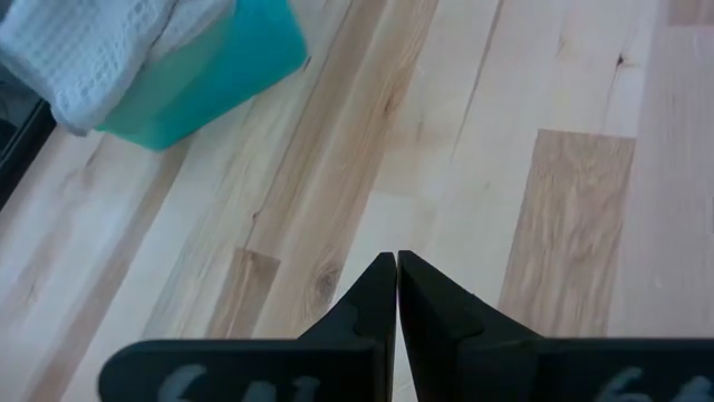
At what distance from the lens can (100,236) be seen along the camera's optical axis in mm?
306

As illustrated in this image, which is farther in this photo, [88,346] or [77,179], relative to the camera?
[77,179]

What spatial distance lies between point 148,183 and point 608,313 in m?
0.337

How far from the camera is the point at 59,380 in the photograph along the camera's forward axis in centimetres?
26.2

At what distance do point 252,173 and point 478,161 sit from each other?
0.528 feet

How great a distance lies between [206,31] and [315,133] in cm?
10.1

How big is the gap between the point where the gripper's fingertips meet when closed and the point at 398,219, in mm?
107

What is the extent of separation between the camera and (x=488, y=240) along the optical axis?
193 millimetres

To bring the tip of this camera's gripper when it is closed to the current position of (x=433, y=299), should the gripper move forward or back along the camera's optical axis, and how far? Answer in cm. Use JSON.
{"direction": "back", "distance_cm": 3.7}

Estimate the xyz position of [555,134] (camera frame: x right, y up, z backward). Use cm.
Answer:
(10.9, 3.9, -20.1)

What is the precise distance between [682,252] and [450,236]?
10.3cm

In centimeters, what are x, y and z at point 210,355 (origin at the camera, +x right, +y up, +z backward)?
(-1.5, -1.5, -3.5)

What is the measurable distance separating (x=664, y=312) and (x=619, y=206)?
0.051 metres

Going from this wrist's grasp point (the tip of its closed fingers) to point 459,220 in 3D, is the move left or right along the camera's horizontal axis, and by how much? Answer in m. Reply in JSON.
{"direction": "right", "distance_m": 0.045}

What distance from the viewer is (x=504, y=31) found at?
0.239 meters

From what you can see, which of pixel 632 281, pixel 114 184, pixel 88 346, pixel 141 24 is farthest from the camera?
pixel 114 184

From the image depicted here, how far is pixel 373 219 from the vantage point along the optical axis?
221 mm

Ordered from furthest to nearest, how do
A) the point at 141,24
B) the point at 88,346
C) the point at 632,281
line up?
1. the point at 88,346
2. the point at 141,24
3. the point at 632,281

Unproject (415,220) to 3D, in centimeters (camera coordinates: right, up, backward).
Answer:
(3.2, -0.9, -21.1)

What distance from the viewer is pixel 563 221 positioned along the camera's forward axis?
0.599ft

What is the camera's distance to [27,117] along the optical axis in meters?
0.393

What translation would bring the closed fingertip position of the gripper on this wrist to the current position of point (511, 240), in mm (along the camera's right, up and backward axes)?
(69, 0, -78)

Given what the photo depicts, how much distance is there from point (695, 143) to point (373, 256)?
0.172 metres

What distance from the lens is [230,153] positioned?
0.288 metres

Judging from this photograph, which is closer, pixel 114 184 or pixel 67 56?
pixel 67 56

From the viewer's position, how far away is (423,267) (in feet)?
0.302

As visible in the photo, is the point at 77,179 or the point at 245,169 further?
the point at 77,179
